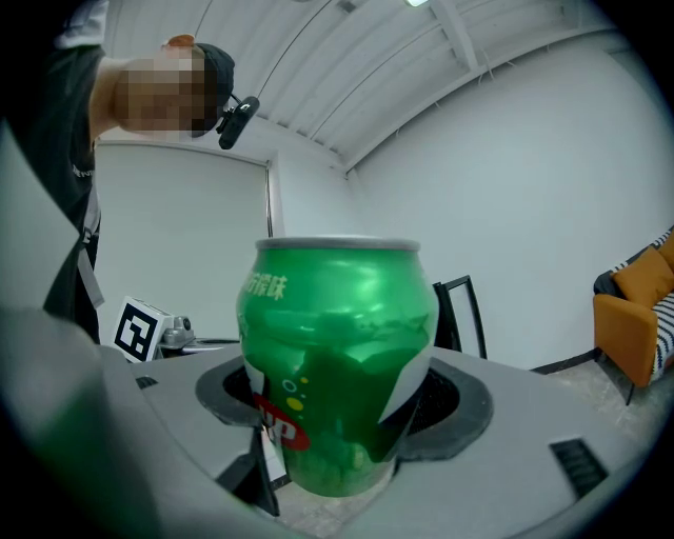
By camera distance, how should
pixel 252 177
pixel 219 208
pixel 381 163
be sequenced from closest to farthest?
pixel 219 208, pixel 252 177, pixel 381 163

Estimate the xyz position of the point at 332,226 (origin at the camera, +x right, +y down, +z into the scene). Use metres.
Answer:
(-0.055, -0.391, 1.503)

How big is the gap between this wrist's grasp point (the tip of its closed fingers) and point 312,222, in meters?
1.33

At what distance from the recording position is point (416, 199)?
1.43 meters

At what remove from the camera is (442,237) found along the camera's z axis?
1.28m

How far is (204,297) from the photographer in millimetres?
851

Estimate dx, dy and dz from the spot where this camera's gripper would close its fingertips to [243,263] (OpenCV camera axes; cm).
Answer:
(-69.4, -8.0, 97.6)

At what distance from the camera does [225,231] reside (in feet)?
3.45

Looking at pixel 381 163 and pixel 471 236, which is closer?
pixel 471 236

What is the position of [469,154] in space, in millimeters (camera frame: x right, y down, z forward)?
(1163, -1006, 987)

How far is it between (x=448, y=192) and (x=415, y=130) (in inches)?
32.96

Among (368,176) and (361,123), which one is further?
(368,176)

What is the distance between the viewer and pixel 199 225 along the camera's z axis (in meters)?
0.93

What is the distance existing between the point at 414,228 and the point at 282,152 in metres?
1.54

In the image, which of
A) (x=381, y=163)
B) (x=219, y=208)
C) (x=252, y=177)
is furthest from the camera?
(x=381, y=163)

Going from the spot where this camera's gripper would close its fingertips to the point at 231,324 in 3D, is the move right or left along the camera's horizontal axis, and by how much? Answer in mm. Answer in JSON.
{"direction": "left", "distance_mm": 707}

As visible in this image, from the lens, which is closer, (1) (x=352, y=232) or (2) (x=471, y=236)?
(2) (x=471, y=236)

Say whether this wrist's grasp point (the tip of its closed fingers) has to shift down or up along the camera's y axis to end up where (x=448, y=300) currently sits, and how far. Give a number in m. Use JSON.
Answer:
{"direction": "down", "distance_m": 0.119}

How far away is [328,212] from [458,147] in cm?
141.3

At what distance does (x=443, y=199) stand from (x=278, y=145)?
5.561 ft

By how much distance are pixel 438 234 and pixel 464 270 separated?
1.304 feet

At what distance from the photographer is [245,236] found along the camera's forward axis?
1.15m

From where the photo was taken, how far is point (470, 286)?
2.833 feet

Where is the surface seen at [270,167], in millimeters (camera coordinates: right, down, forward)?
(-701, -1030, 1415)

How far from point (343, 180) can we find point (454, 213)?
1373 mm

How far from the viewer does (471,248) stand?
3.614ft

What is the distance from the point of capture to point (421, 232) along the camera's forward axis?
1.43 metres
